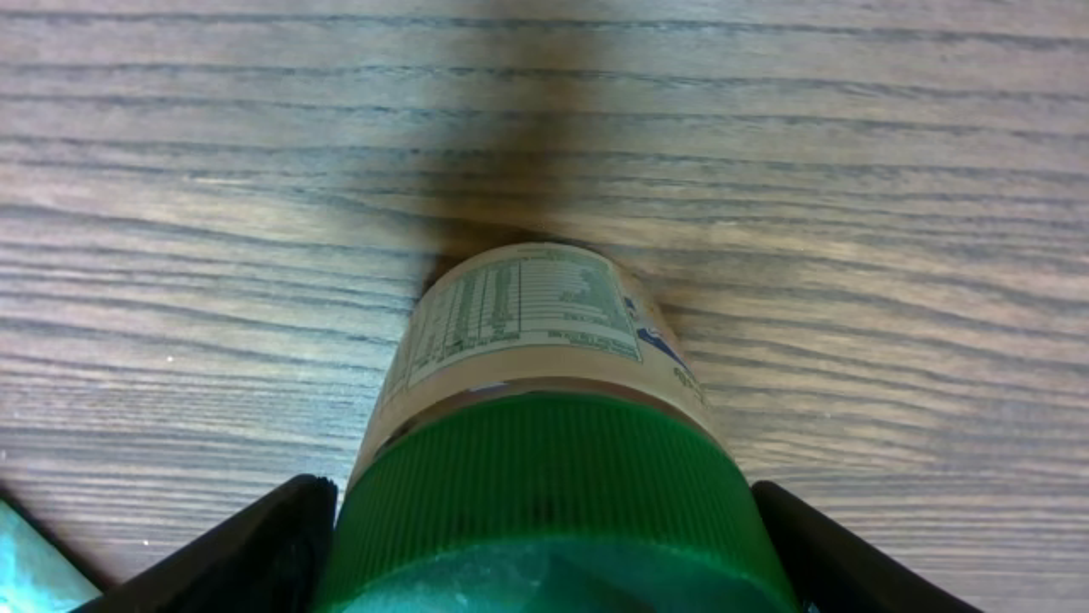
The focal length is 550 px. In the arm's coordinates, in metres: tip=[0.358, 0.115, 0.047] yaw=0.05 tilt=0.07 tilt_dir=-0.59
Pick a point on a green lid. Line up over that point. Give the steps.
Green lid: at (553, 503)
Where the gripper would land: (528, 347)
Error right in the image ≈ 0.000 m
Error up in the image ≈ 0.022 m (measured in the arm's xy plane; from this camera angle, the point appears below the landing spot)
Image right, in the arm's axes = (cos(yaw), sin(yaw)) = (cos(0.05), sin(0.05)) = (0.999, 0.050)
Image up, in the arm's axes = (-sin(yaw), cos(yaw)) = (-0.050, 0.999)
Move = error right × image right + error up × image up = 0.000 × (0.999, 0.050) + 0.022 × (-0.050, 0.999) = (-0.001, 0.022) m
New position = tip + move = (0.358, 0.115) + (-0.001, 0.022) = (0.357, 0.137) m
Length of the move = √((-0.001)² + 0.022²) = 0.022 m
Lined up before the move (within 0.02 m)? 0.022 ≥ 0.02, so no
